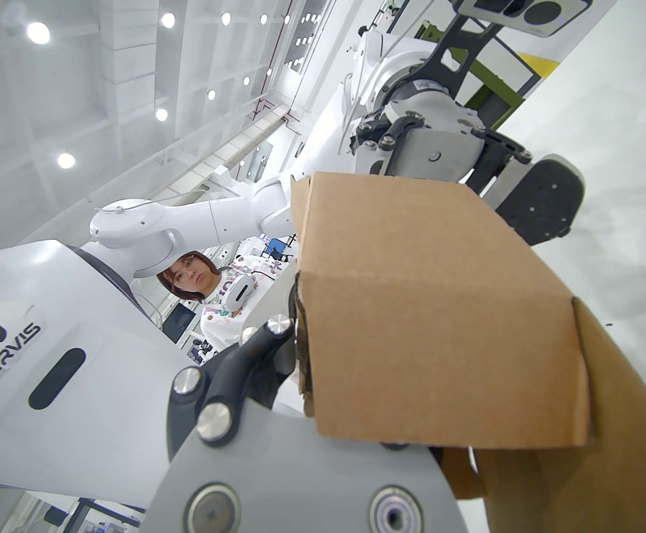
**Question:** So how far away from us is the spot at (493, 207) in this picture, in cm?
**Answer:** 16.3 centimeters from the camera.

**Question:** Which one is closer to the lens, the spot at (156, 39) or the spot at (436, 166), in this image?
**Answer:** The spot at (436, 166) is in front.

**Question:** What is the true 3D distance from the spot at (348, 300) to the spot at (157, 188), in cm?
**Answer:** Just about 573.3 centimeters.

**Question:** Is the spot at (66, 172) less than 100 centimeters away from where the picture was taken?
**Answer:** no

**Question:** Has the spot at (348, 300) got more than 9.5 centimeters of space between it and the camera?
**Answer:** no

